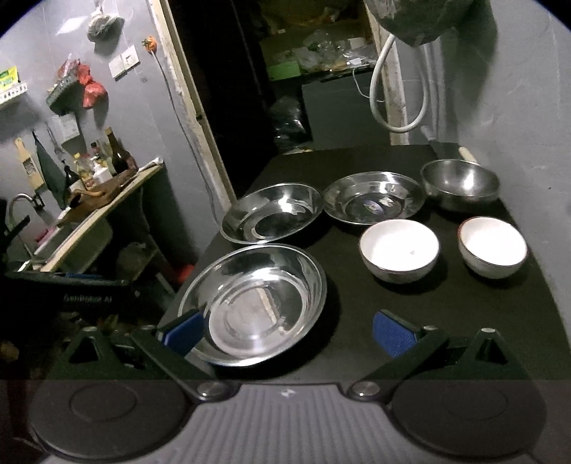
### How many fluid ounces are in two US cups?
16 fluid ounces

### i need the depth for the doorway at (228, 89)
114.7 centimeters

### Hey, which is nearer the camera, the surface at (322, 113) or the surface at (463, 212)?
the surface at (463, 212)

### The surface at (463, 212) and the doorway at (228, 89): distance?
126.0 centimeters

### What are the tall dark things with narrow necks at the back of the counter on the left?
Bottles

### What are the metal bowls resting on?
A dark table

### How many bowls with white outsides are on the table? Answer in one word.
Two

